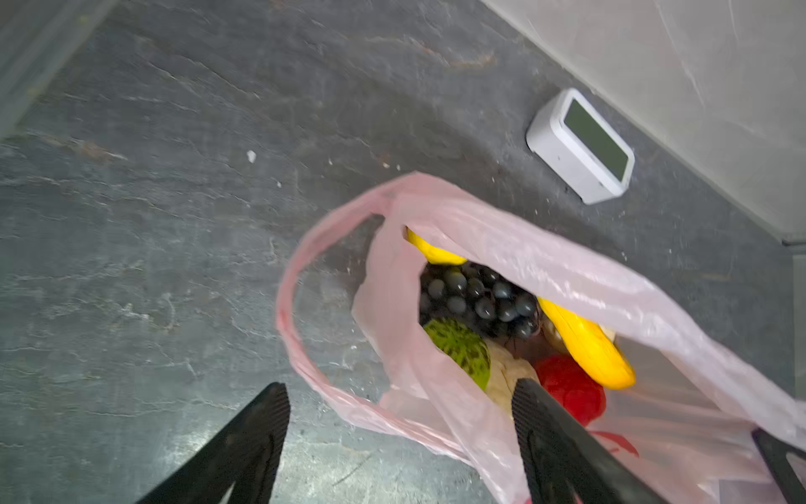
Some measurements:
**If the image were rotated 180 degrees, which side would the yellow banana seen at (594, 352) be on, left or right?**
left

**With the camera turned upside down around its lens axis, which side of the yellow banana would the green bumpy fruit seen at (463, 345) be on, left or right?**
right

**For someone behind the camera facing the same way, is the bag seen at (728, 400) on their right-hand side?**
yes

